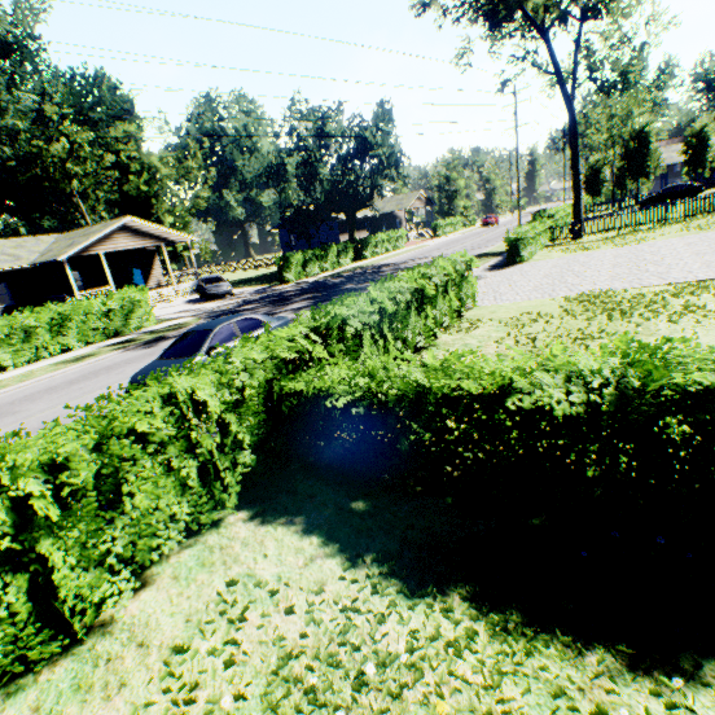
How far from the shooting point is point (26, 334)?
59.0 ft

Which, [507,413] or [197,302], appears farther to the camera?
[197,302]

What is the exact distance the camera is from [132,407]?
15.5ft

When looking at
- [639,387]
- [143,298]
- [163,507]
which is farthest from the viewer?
[143,298]

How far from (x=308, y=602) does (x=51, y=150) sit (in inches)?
2071

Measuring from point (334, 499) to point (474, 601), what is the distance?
2370 millimetres

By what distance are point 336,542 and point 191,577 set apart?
1.73m

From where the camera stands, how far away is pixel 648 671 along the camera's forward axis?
10.1 feet

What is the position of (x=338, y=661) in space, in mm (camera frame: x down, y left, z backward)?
(2616, 158, -3555)

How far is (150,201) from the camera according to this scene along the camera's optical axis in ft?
181

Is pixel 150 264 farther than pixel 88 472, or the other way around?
pixel 150 264

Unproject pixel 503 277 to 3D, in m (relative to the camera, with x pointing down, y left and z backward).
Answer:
(-3.81, -6.99, -19.79)

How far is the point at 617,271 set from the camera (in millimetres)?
15068

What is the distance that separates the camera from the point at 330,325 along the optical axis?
301 inches

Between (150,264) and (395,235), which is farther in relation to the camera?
(395,235)

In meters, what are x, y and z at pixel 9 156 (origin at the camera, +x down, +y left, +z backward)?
(-19.39, 33.44, -40.27)

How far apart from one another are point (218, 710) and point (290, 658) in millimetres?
657

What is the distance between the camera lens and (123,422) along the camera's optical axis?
4412 millimetres

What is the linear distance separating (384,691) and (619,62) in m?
35.1

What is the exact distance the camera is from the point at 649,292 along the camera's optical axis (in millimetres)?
10892

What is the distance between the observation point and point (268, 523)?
5522 millimetres

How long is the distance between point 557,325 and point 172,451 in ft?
30.4

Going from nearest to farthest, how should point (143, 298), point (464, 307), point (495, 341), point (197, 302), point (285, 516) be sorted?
point (285, 516), point (495, 341), point (464, 307), point (143, 298), point (197, 302)
